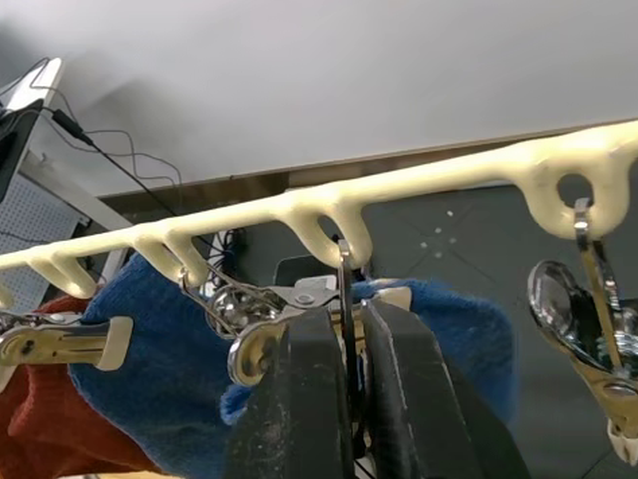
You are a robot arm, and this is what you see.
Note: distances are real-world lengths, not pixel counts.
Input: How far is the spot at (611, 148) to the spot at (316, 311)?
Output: ~2.0 in
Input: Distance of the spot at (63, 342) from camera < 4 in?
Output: Nope
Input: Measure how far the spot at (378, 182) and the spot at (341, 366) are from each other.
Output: ~1.5 in
